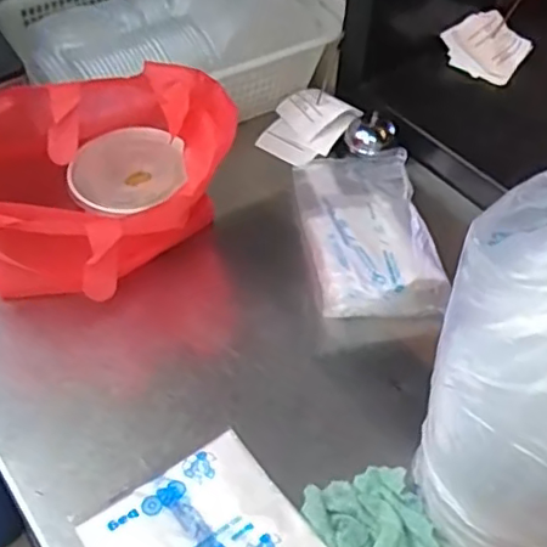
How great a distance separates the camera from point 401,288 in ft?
2.355

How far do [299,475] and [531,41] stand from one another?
0.689 meters

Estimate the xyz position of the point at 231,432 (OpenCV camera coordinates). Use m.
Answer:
(-0.039, 0.145, 0.639)

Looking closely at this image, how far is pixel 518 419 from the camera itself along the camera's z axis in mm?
437

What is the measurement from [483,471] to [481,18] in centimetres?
71.4

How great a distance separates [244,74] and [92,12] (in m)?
0.216

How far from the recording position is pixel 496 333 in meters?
0.441

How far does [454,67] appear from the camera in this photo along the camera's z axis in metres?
0.969

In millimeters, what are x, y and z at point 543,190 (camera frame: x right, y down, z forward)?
(172, -53, 463)

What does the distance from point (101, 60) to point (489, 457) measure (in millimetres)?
614

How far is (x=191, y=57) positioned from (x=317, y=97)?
0.174 m

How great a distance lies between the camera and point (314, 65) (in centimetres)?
93.7

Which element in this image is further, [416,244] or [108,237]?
[416,244]

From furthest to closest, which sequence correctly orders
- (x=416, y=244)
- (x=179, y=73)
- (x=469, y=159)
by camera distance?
(x=469, y=159)
(x=416, y=244)
(x=179, y=73)

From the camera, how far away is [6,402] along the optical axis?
2.104 ft

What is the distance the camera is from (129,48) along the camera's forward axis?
0.842 metres

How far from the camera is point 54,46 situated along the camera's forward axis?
0.806 metres

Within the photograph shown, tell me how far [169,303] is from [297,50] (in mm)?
377

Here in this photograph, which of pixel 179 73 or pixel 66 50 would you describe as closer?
pixel 179 73

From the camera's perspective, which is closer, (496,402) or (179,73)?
(496,402)

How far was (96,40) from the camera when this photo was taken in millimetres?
842

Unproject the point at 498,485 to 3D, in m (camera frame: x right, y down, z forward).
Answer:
(0.148, 0.140, 0.471)

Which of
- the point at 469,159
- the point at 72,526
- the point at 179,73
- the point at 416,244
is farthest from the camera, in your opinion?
the point at 469,159
